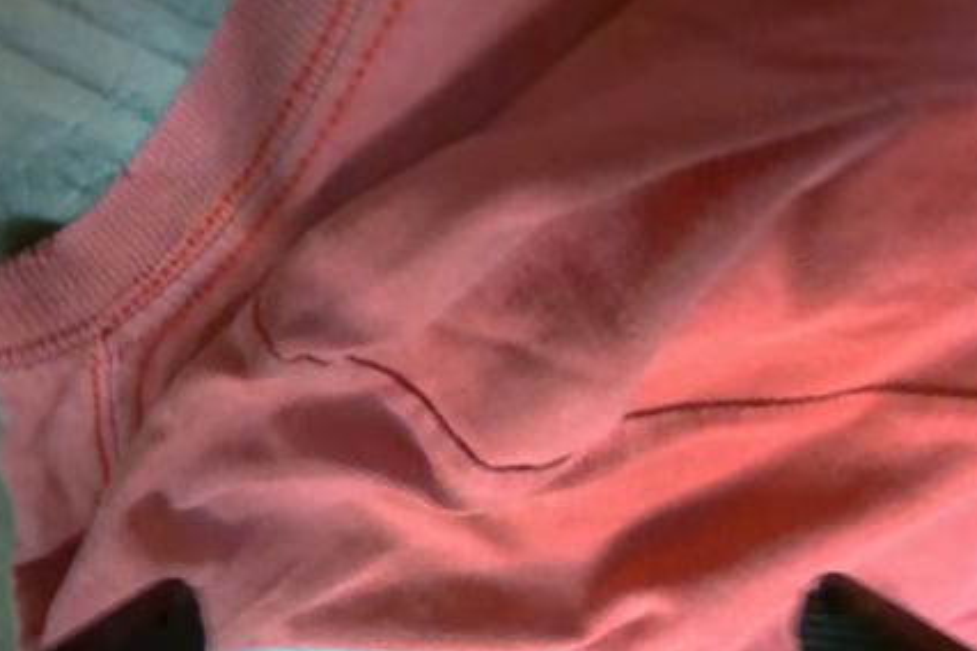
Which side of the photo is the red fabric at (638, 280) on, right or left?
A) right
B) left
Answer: A
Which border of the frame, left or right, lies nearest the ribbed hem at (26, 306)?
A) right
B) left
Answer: B
